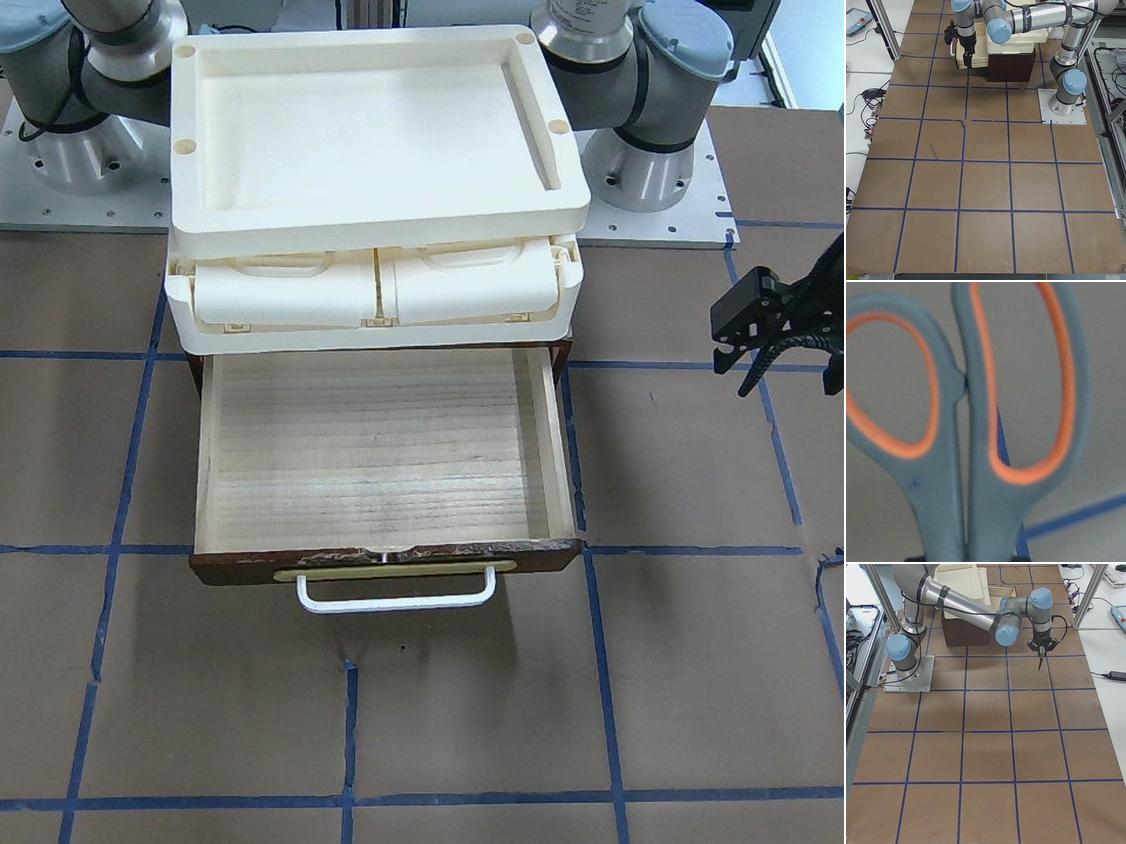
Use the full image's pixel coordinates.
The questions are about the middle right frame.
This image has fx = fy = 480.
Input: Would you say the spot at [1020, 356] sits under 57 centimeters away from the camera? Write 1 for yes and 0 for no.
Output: 1
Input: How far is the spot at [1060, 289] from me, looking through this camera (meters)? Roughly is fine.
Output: Maybe 0.14 meters.
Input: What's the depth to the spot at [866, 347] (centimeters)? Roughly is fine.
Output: Roughly 33 centimeters.
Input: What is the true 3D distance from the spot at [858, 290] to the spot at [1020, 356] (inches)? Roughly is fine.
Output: approx 5 inches
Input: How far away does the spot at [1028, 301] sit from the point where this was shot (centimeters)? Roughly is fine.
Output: Looks like 36 centimeters.
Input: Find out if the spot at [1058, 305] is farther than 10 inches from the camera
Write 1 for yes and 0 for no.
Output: 0
